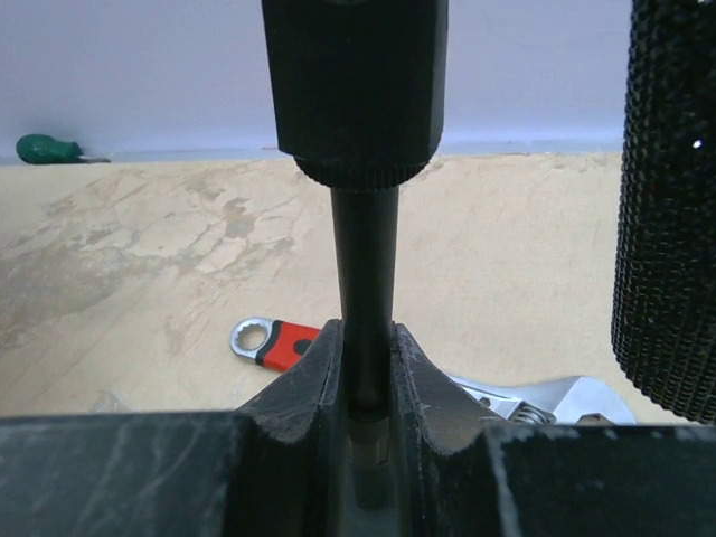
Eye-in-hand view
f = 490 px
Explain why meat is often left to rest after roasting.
Resting helps the meat keep more of its juices when it is cut.
Depth check: is the spot at pixel <233, 222> in front of the red-handled wrench at <275, 341> from the camera's point of view? Yes or no?
No.
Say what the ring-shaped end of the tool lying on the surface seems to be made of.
It seems to be made of shiny metal.
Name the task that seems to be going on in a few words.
Handling or sorting hand tools
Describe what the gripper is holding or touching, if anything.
The gripper's fingers seem to be closed around a dark, cylindrical shaft.
